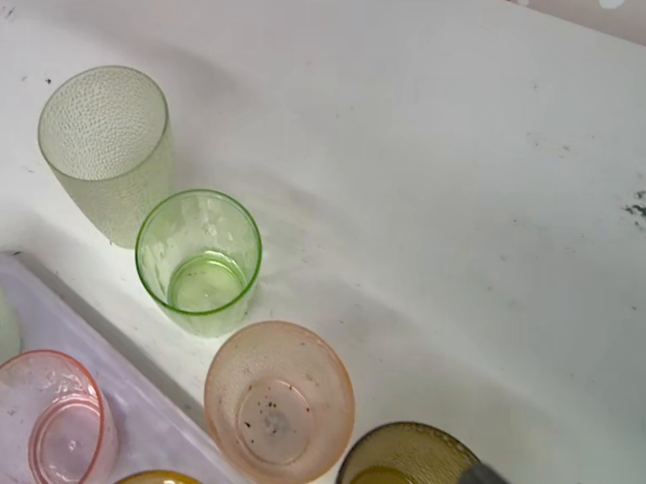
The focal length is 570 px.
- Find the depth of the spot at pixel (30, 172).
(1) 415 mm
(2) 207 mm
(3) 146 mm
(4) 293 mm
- 1
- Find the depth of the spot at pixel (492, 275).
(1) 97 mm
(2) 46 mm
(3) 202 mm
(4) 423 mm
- 4
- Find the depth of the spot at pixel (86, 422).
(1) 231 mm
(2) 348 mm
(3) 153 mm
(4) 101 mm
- 2
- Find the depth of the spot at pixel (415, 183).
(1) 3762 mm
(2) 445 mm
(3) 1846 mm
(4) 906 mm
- 2
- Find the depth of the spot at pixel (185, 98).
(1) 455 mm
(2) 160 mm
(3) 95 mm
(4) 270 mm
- 1
